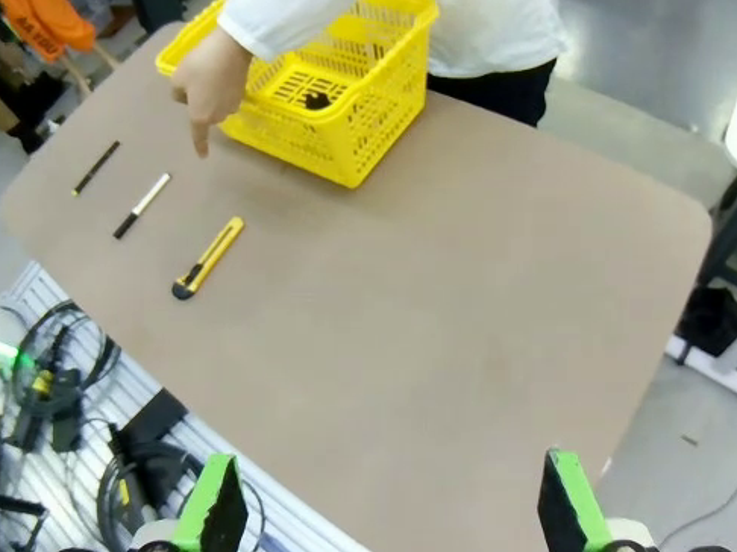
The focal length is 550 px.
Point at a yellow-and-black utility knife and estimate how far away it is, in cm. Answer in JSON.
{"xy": [206, 260], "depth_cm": 74.8}
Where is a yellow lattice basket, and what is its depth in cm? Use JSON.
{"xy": [358, 109], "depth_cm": 63.2}
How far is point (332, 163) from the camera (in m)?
0.71
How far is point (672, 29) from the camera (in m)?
2.07
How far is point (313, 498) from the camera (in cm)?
58.9
